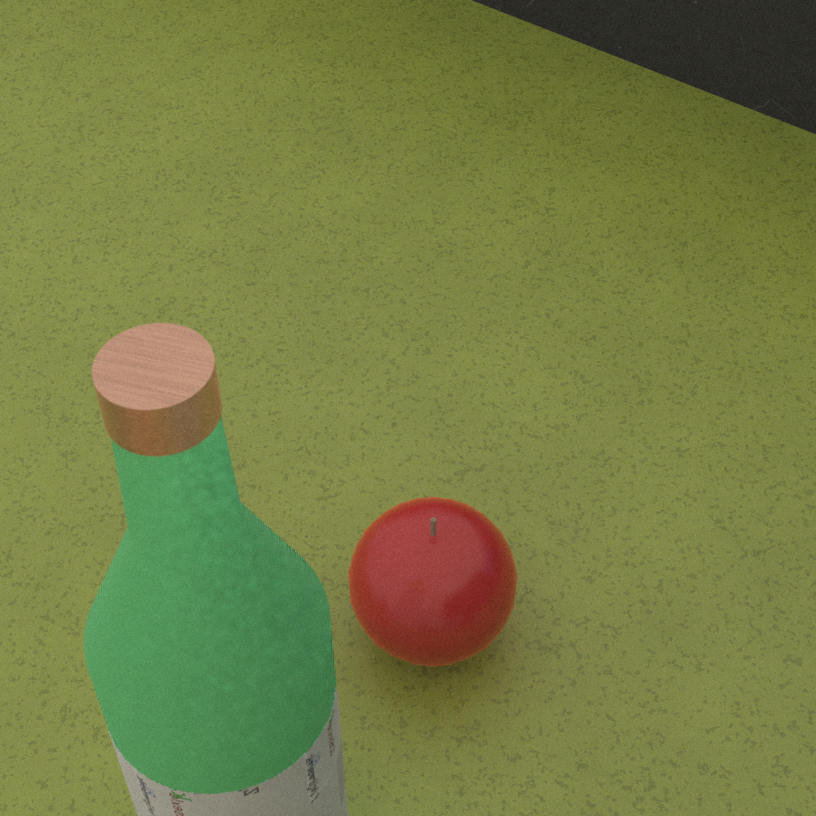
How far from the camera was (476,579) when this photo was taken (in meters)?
0.57

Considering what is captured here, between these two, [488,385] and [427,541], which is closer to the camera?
[427,541]

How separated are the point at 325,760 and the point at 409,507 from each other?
17.3cm

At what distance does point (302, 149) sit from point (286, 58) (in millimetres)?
110

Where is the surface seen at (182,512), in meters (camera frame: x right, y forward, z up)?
(-0.059, 0.347, -0.027)

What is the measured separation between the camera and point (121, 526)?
0.67 metres

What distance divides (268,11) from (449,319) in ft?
1.18

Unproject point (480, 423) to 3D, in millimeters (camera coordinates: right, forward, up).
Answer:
(39, 719, -8)

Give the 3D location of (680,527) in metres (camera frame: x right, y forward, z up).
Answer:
(0.137, 0.670, -0.060)

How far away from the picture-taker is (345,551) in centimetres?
66.1

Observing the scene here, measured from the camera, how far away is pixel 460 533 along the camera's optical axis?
1.910 ft

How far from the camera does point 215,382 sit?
330 millimetres

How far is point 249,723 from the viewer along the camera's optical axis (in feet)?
1.28

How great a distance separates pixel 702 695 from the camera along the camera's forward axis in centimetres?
60.6

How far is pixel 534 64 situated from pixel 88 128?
0.32 meters

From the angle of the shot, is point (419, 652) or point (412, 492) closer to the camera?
point (419, 652)

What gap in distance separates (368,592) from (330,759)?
139 mm

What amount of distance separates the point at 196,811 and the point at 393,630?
169 millimetres

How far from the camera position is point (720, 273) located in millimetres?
799

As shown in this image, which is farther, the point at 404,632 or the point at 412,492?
the point at 412,492

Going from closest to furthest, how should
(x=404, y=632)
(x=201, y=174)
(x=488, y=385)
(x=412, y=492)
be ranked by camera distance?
(x=404, y=632)
(x=412, y=492)
(x=488, y=385)
(x=201, y=174)

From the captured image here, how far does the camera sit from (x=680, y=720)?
0.60 m

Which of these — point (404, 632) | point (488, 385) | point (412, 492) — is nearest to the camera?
point (404, 632)
